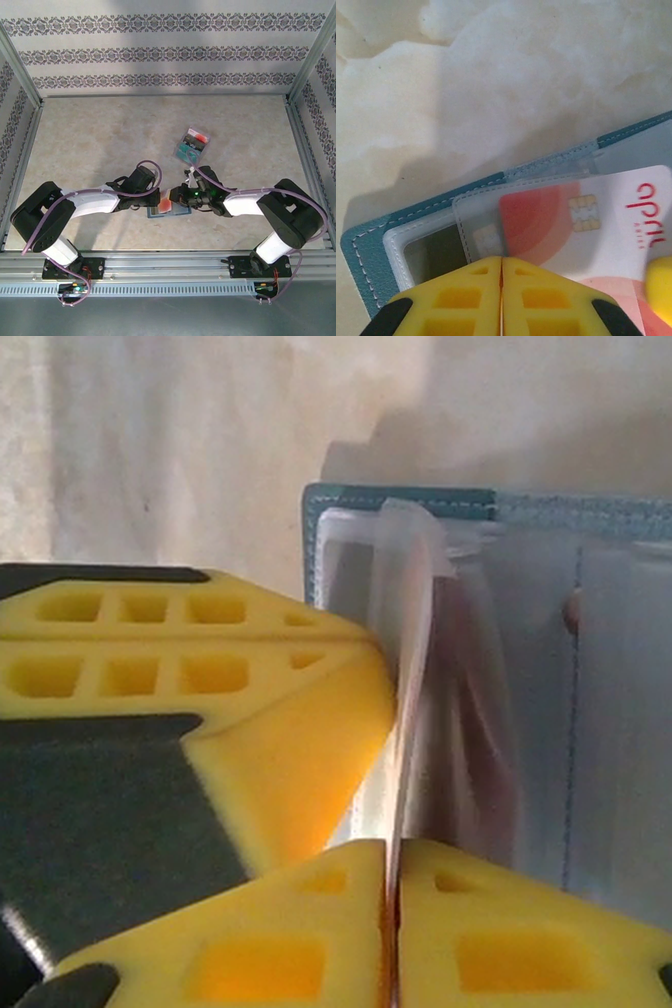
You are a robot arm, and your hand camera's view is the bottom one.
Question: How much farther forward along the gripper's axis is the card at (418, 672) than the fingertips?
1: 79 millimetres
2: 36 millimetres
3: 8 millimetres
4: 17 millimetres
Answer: 2

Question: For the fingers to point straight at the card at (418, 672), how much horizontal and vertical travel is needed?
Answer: right 4 millimetres, up 6 millimetres

